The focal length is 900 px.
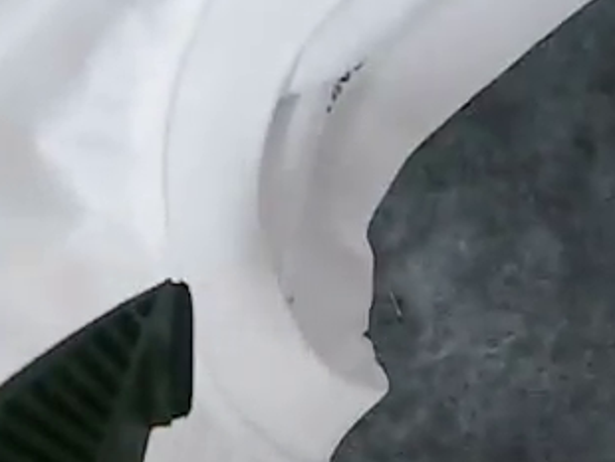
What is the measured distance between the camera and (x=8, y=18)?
0.481 ft

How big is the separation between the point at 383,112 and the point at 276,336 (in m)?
0.049

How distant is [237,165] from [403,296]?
4.3 centimetres

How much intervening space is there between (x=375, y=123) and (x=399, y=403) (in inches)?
2.39

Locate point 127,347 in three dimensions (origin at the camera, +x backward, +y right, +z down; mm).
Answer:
(-117, -23, 15)

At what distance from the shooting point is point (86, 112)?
0.155m

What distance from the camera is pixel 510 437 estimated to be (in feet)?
0.648

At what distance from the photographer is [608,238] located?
181 mm

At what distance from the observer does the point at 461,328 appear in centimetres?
18.5

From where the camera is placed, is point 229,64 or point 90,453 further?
point 229,64

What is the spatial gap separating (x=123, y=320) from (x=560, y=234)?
0.308 feet

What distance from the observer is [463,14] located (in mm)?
158

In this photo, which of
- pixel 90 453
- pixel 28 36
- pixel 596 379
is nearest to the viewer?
pixel 90 453

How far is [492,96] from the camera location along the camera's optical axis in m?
0.166

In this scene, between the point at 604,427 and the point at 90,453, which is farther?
the point at 604,427

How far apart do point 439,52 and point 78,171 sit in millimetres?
68

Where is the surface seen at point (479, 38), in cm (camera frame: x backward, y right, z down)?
(-16.1, 3.0, -3.4)

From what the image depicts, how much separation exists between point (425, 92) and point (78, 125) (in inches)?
2.46

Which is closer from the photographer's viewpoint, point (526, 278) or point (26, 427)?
point (26, 427)

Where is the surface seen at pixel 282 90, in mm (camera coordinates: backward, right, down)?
(-158, -4, -25)

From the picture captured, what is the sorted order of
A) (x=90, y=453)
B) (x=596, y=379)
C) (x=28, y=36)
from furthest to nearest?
(x=596, y=379)
(x=28, y=36)
(x=90, y=453)

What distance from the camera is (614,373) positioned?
0.638 feet

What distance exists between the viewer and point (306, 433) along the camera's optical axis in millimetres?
189
